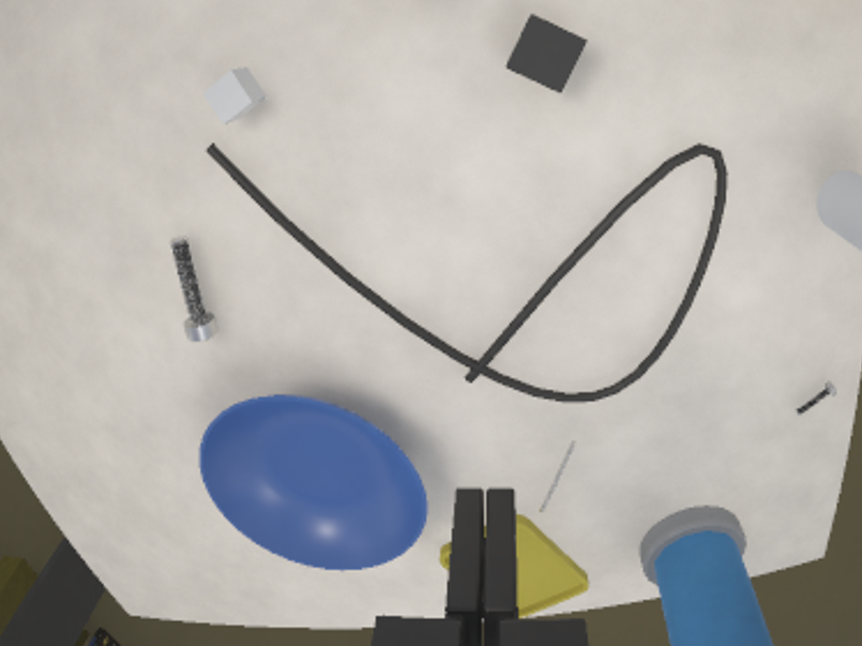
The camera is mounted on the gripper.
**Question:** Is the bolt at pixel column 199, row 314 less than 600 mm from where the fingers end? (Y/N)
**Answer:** Y

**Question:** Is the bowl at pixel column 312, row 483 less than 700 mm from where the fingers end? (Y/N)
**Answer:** Y

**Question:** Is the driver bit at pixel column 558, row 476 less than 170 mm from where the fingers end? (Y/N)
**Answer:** N

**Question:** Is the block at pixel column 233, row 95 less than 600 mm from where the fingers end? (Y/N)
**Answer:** Y

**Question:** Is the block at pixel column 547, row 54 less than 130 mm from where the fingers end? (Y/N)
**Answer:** N

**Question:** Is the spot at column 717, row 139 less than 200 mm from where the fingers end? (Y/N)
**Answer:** N

